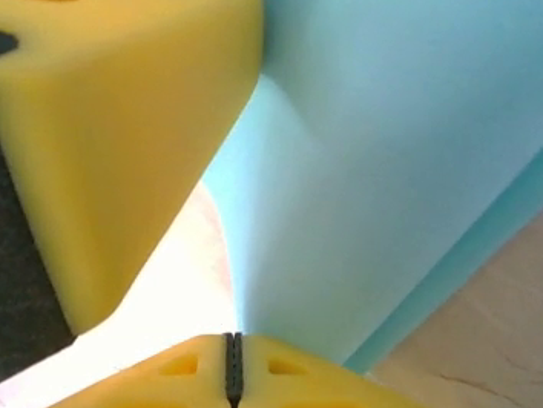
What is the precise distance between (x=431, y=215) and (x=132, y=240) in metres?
0.035

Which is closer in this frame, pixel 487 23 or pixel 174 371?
pixel 487 23

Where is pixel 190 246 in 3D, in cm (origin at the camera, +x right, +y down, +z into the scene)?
(-1.5, 0.7, 10.9)

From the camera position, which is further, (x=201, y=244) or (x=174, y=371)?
(x=201, y=244)

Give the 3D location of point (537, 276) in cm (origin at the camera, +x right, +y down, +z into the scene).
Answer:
(2.9, 0.8, 6.8)

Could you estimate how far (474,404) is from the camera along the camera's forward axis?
0.083m

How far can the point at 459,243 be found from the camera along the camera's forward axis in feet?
0.236

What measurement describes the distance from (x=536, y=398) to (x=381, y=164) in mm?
33

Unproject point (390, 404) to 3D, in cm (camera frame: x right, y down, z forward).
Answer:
(1.3, 2.3, 7.2)

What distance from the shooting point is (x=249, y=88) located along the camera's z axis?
7.3cm

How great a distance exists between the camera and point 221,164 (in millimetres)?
91

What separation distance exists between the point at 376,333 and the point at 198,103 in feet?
0.146

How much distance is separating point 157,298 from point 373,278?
0.192 feet

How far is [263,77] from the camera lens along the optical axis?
77mm

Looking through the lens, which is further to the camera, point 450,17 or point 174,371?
point 174,371

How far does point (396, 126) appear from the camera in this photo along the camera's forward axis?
0.069 metres

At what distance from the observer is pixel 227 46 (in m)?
0.062

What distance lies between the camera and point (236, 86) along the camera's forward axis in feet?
0.226

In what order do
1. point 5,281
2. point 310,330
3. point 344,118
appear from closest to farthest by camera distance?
point 5,281 → point 344,118 → point 310,330

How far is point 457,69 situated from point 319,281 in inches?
1.49

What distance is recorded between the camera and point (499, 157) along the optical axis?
64 millimetres

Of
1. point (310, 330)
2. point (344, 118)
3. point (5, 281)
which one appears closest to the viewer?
point (5, 281)
